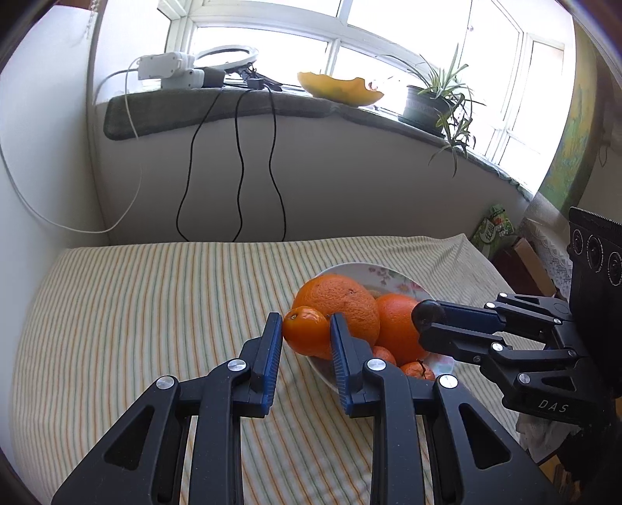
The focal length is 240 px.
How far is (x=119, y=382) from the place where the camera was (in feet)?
0.471

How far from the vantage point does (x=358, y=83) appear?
345 millimetres

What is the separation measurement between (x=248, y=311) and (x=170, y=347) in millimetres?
91

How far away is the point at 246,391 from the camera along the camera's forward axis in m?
0.071

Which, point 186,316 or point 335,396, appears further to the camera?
point 186,316

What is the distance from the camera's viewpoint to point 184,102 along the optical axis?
0.297 meters

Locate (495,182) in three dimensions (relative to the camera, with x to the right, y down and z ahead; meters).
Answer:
(0.670, -0.271, 0.623)

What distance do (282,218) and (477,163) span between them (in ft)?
2.015

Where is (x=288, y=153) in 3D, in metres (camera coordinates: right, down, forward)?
(-0.034, -0.195, 0.413)

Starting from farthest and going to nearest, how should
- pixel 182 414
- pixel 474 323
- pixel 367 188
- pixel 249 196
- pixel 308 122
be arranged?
pixel 367 188 > pixel 249 196 > pixel 308 122 > pixel 474 323 > pixel 182 414

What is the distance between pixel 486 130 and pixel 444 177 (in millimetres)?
1555

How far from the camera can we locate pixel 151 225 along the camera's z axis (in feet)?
1.336

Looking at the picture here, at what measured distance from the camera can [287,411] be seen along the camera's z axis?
0.171 meters

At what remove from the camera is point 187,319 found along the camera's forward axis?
8.50 inches

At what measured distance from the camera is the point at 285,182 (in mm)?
456

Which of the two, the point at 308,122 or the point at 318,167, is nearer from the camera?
the point at 308,122

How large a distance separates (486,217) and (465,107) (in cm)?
48.1

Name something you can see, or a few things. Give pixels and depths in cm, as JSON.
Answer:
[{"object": "striped cloth", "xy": [156, 311], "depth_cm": 21.1}, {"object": "melon rind", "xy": [338, 89], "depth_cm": 36.8}, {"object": "plate", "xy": [373, 270], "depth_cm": 28.7}, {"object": "small tangerine", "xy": [305, 334], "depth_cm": 11.9}, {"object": "potted plant", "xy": [431, 101], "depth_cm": 43.7}, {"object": "plum", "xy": [427, 315], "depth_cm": 12.9}]
